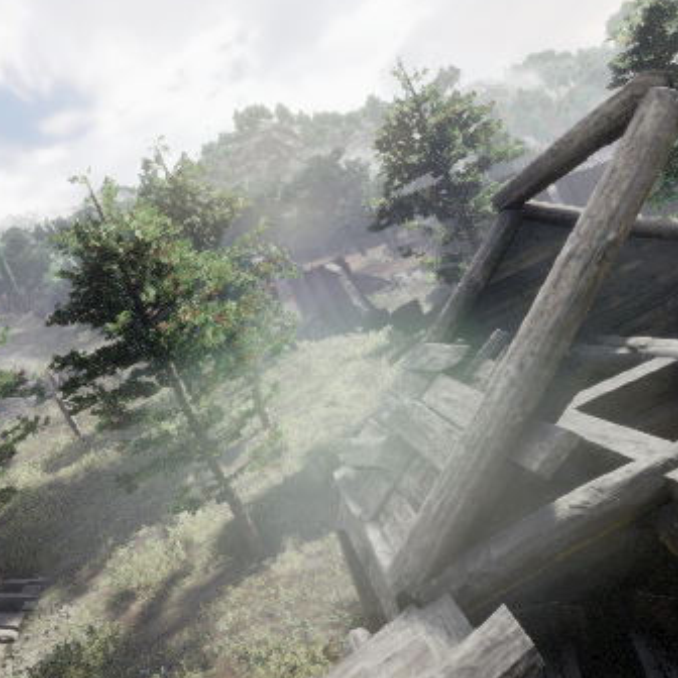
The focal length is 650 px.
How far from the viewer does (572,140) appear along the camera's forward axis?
7.78m

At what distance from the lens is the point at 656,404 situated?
8.33 meters

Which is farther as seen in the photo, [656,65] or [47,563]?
[47,563]

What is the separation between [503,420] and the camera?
5.79 metres

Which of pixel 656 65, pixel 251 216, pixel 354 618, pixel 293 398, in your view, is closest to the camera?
pixel 354 618

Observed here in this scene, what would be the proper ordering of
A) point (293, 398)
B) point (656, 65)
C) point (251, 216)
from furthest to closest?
point (251, 216)
point (293, 398)
point (656, 65)

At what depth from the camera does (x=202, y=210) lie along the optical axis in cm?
2502

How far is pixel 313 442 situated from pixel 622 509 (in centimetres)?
1766

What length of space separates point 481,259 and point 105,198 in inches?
377

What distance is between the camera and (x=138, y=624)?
591 inches

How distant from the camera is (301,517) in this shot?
1731 centimetres

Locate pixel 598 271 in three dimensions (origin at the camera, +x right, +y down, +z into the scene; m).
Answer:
(2.29, -0.64, 5.90)

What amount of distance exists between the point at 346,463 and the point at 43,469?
26.0m

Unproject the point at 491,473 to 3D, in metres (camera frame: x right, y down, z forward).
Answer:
(1.28, 1.10, 5.79)

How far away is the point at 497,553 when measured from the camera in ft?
18.9

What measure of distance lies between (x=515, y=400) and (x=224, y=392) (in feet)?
98.8

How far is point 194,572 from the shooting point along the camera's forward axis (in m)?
16.4

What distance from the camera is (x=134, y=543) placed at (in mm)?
19264

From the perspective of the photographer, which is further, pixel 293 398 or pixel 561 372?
pixel 293 398

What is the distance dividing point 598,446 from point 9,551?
22.1 metres

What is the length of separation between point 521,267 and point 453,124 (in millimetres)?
13399

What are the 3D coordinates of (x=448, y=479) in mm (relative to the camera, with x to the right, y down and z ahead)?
(927, 1170, 5851)

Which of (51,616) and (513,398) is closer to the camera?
(513,398)
